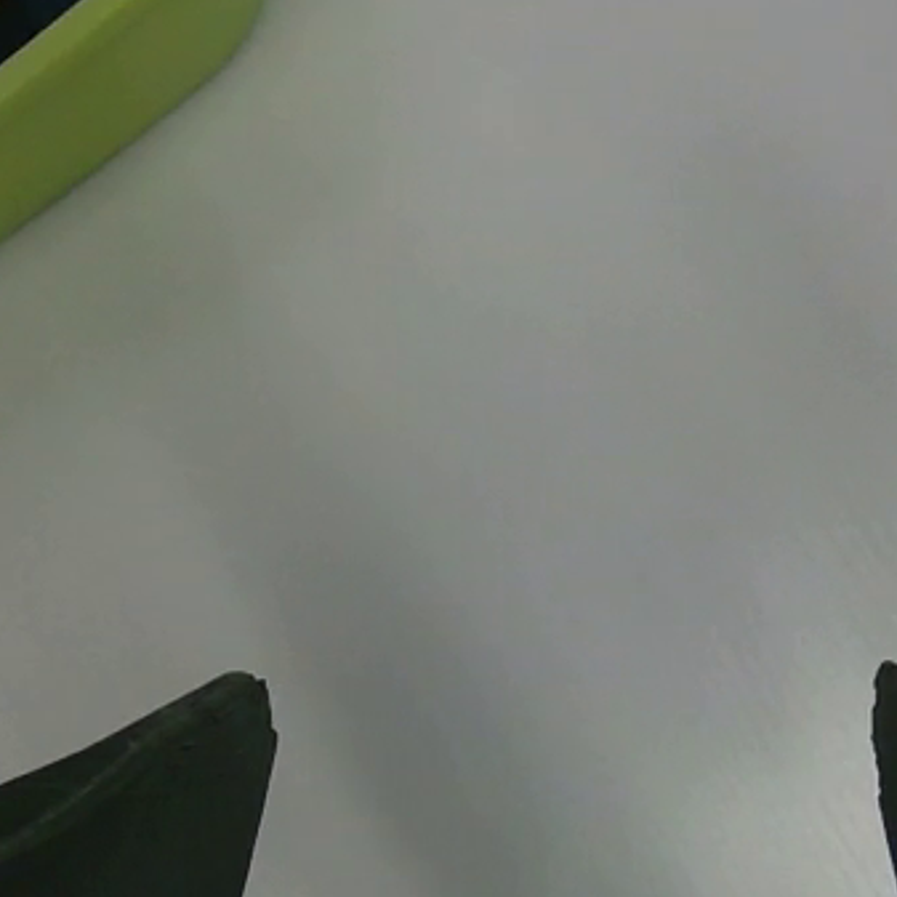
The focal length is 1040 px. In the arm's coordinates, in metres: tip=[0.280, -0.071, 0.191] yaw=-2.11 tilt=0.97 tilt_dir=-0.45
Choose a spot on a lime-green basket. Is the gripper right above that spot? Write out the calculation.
Lime-green basket: at (163, 22)
Going straight down, the gripper lands at: (648, 678)
Error right in the image ≈ -0.129 m
Error up in the image ≈ 0.185 m
Image right, in the arm's axes = (cos(yaw), sin(yaw)) = (cos(-2.11), sin(-2.11)) = (-0.513, -0.858)
Image up, in the arm's axes = (-sin(yaw), cos(yaw)) = (0.858, -0.513)
Move = error right × image right + error up × image up = -0.129 × (-0.513, -0.858) + 0.185 × (0.858, -0.513) = (0.225, 0.016) m
New position = tip + move = (0.280, -0.071) + (0.225, 0.016) = (0.505, -0.055) m
Distance to move = √(0.225² + 0.016²) = 0.226 m
Lined up (within 0.02 m)? 0.226 ≥ 0.02, so no
